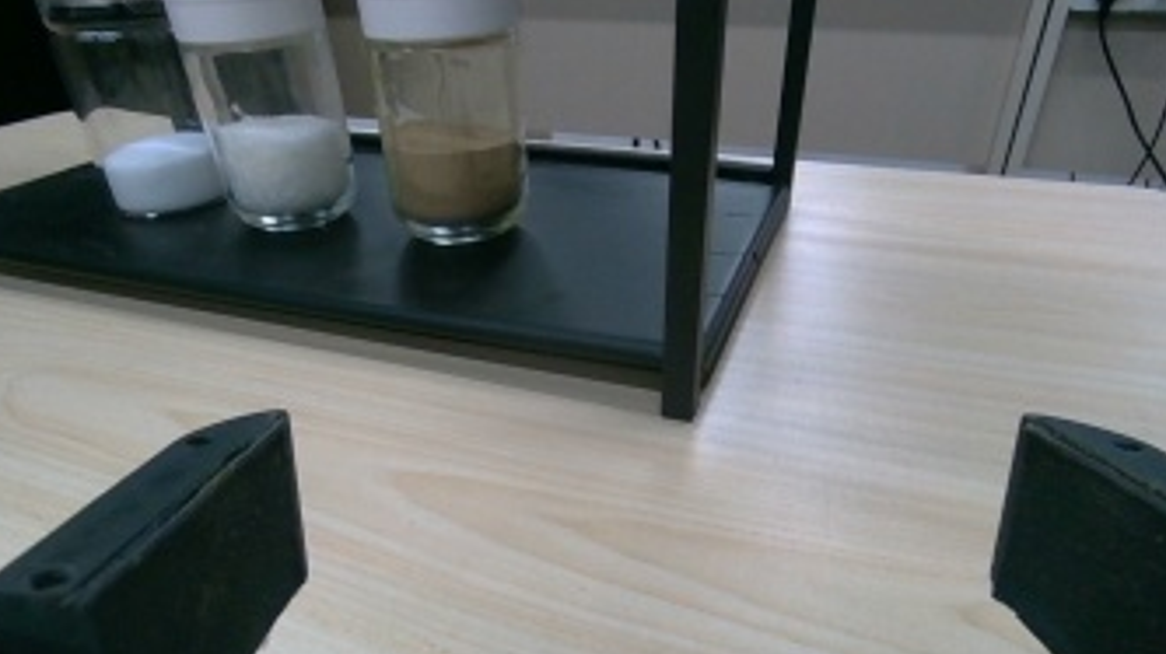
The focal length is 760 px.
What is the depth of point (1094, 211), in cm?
37.6
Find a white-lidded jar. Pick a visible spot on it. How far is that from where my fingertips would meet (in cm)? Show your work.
Where the fingertips would meet: pixel (636, 447), depth: about 11.2 cm
White-lidded jar: pixel (246, 12), depth: about 28.9 cm
Ahead = object depth - fingertip depth = 28.9 - 11.2 = 17.7 cm
Right of the fingertips: about -13.5 cm
Down from the fingertips: about -15.4 cm
Total distance = sqrt(ahead^2 + right^2 + down^2) = sqrt(17.7^2 + (-13.5)^2 + (-15.4)^2) = 27.1 cm
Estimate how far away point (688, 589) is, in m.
0.176
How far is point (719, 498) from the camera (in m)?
0.202
